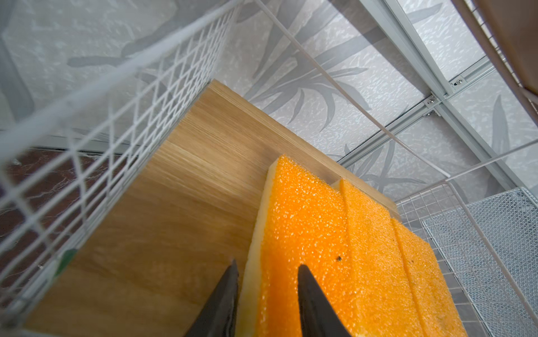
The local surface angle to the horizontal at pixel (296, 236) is 2°.
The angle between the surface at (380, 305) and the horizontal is 1°.
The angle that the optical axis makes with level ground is 42°.
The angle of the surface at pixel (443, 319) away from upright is 88°.
